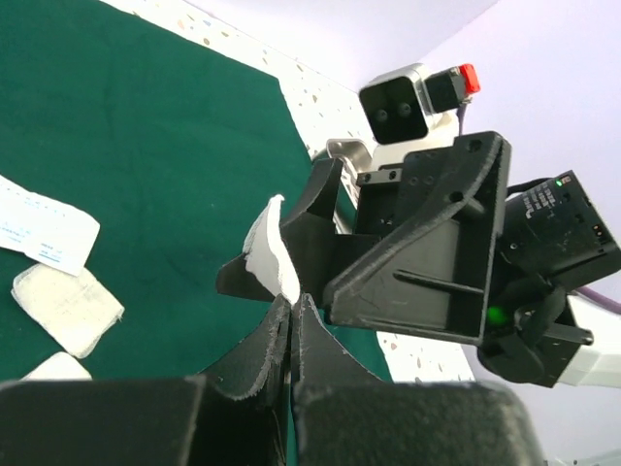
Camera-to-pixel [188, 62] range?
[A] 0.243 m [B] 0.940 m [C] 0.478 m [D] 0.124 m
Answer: [C] 0.478 m
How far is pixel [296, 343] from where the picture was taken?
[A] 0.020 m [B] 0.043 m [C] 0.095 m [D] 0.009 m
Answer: [C] 0.095 m
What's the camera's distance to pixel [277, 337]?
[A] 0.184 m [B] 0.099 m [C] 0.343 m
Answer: [B] 0.099 m
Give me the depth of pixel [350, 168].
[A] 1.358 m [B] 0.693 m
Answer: [B] 0.693 m
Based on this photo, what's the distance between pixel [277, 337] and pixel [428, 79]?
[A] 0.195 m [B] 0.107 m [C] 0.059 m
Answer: [A] 0.195 m
